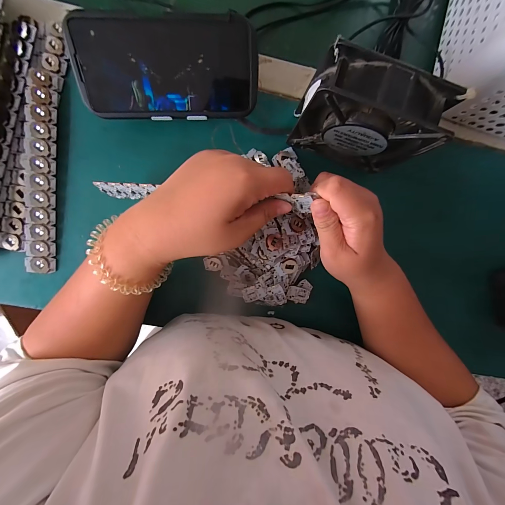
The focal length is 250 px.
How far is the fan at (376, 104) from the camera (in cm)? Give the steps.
Endpoints: (311, 79), (452, 136)
True size ≈ 15.3 cm
Size in pixels = sqrt((452 - 311)^2 + (136 - 79)^2) = 152 px
Distance = focal length * true size / size in pixels = 250 * 15.3 / 152 = 25.2 cm
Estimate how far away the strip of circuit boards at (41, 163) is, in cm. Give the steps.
Endpoints: (49, 25), (35, 273)
True size ≈ 27.2 cm
Size in pixels = sqrt((49 - 35)^2 + (273 - 25)^2) = 248 px
Distance = focal length * true size / size in pixels = 250 * 27.2 / 248 = 27.4 cm
